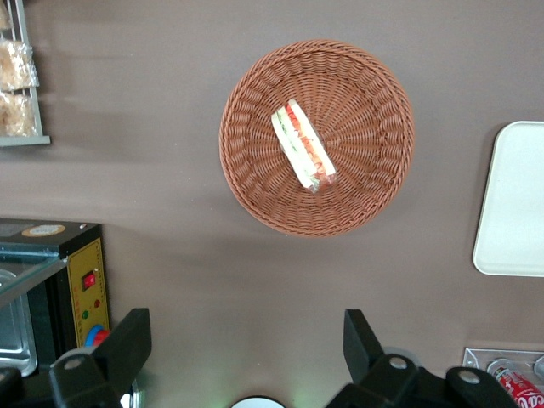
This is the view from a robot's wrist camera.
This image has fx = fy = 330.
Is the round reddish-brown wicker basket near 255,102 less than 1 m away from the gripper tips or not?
yes

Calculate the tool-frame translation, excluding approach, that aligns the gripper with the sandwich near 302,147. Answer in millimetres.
right by 52, then up by 86

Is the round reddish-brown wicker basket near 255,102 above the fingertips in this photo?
yes

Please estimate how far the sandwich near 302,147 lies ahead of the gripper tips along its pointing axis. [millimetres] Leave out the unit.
311

